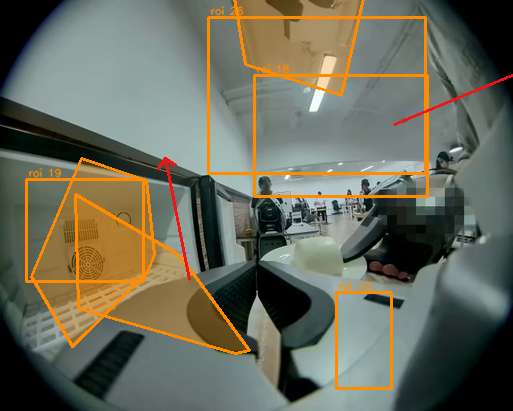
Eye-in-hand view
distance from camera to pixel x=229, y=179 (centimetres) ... 145
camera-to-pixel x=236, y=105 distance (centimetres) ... 185
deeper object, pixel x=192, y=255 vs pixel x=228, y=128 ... pixel x=228, y=128
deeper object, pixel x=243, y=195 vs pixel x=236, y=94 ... pixel x=243, y=195
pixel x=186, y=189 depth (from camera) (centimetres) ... 25
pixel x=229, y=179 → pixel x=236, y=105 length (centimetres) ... 156
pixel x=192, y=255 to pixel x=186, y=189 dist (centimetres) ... 15
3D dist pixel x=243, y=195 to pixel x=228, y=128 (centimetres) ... 131
